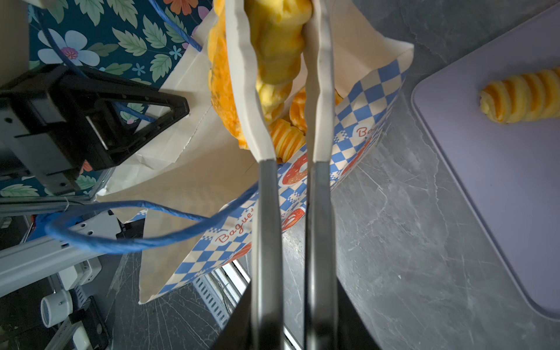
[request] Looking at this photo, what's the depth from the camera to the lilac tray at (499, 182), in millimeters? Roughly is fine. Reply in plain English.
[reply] Seen from the camera, the lilac tray at (499, 182) lies at a depth of 311 millimetres.
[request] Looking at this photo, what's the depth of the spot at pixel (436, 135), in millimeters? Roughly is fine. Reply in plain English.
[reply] Seen from the camera, the spot at pixel (436, 135) lies at a depth of 343 millimetres.
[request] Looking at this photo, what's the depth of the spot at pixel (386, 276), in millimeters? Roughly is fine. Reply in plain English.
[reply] Seen from the camera, the spot at pixel (386, 276) lies at a depth of 354 millimetres.
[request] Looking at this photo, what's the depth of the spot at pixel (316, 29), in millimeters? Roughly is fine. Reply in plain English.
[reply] Seen from the camera, the spot at pixel (316, 29) lies at a depth of 89 millimetres.
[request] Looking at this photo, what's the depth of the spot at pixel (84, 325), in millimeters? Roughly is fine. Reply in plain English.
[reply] Seen from the camera, the spot at pixel (84, 325) lies at a depth of 557 millimetres.
